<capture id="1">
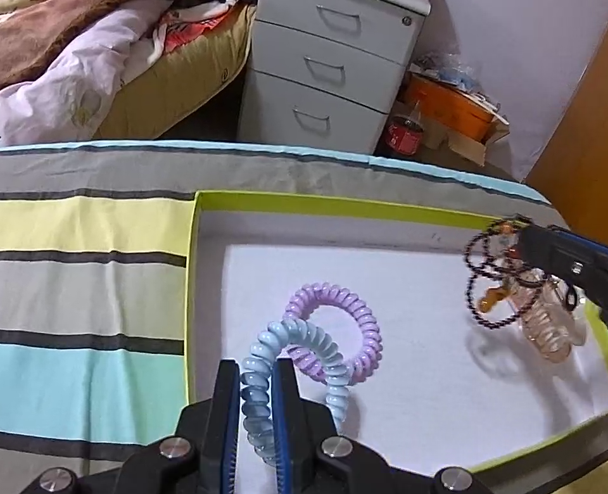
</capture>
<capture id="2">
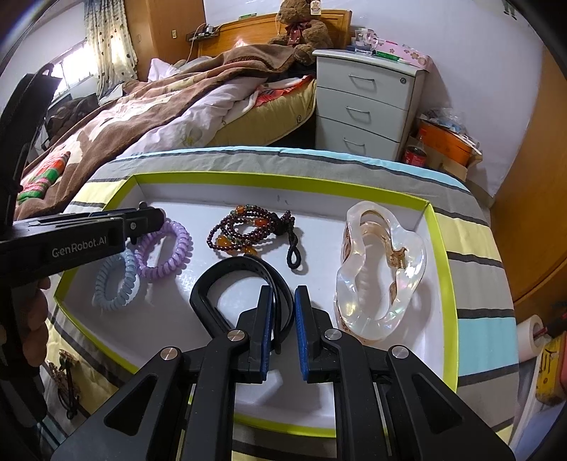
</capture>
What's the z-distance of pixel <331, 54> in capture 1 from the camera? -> 33.8 in
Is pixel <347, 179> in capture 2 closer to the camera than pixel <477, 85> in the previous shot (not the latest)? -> yes
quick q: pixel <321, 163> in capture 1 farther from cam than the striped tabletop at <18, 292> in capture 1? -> yes
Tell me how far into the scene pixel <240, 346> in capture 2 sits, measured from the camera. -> 2.9 in
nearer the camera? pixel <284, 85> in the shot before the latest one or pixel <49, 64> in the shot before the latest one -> pixel <49, 64> in the shot before the latest one
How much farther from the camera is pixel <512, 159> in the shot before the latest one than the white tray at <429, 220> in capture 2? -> 47.0 in
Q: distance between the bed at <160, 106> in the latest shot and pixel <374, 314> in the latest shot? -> 36.8 in
